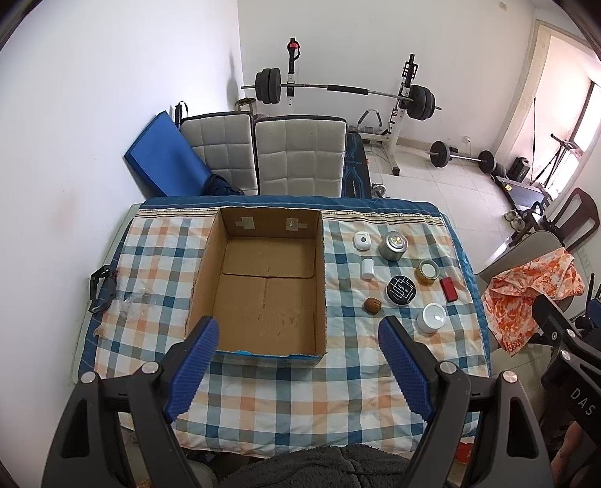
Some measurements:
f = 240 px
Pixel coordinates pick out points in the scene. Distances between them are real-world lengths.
Work out how far pixel (416, 242) is from pixel (409, 431).
Answer:
Looks like 20.8 inches.
How far from the camera would you say pixel (380, 300) is?
Answer:
Estimated at 22.6 inches.
need distance pixel (380, 300) to pixel (221, 201)
Answer:
22.7 inches or so.
What depth does the camera see pixel (221, 201) at?
Answer:
About 30.0 inches from the camera.
Does the camera see pixel (492, 172) from a shorter distance than pixel (416, 242)? Reply YES or NO.
Answer:
NO.
Which one's nearer, pixel (334, 150) or pixel (409, 431)?
Answer:
Pixel (409, 431) is closest.
Roughly how far is pixel (492, 172) from pixel (211, 95) in the actual scene?
Answer:
Roughly 127.2 inches in a straight line.
Depth of pixel (211, 95) from the viewer?
Answer:
Somewhere near 54.2 inches.
